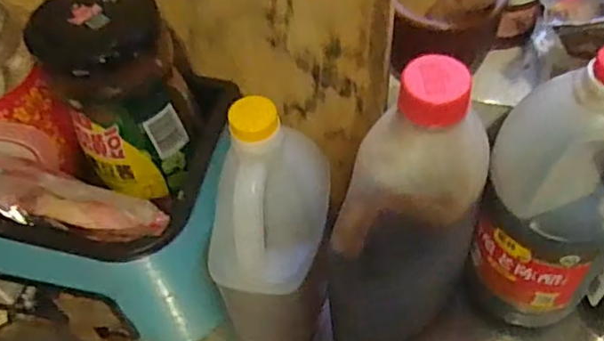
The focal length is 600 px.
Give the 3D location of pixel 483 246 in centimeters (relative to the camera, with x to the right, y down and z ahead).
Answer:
(15.9, 6.6, 51.3)

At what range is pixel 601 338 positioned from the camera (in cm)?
56.5

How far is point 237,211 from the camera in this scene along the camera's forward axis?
430 millimetres

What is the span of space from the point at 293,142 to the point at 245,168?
5.6cm

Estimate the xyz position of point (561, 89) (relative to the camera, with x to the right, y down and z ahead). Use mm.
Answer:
(176, -54, 399)

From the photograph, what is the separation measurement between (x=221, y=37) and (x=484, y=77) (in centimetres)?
24.1

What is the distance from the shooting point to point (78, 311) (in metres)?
0.534

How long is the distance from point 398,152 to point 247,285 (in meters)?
0.158

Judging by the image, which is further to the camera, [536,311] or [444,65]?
[536,311]

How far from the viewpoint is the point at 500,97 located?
0.548 metres

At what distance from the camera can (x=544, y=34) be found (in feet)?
1.465

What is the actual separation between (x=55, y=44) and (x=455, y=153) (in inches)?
10.47

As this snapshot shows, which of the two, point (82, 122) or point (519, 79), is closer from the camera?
point (82, 122)

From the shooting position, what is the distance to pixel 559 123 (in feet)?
1.324

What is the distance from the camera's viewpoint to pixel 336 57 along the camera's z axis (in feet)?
1.583

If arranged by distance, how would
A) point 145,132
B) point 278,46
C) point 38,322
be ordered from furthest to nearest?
point 38,322
point 278,46
point 145,132

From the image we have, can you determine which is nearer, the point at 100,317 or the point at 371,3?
the point at 371,3

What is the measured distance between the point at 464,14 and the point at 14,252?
406 mm

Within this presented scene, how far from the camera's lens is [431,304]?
0.555m

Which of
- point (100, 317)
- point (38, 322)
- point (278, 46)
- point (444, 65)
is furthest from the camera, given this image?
point (38, 322)

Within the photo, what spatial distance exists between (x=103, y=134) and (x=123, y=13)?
83 millimetres

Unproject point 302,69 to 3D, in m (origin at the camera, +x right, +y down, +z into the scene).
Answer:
(0.001, -0.082, 0.502)

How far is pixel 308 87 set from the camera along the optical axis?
0.515 meters
